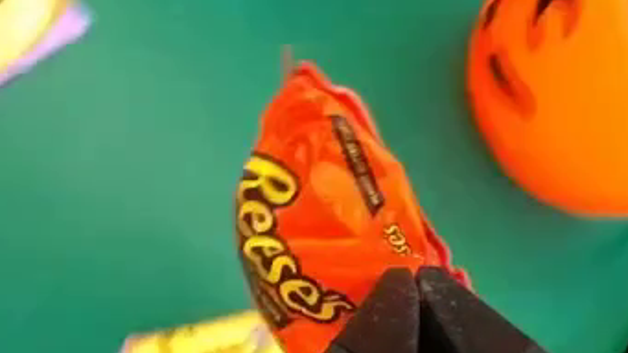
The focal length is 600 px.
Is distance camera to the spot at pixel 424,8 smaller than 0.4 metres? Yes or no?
Yes.

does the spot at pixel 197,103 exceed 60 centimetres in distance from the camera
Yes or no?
No.

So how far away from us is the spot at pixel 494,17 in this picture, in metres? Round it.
0.30 metres.

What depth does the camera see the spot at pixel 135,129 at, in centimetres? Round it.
28 centimetres.

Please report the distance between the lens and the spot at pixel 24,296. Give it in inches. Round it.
10 inches.

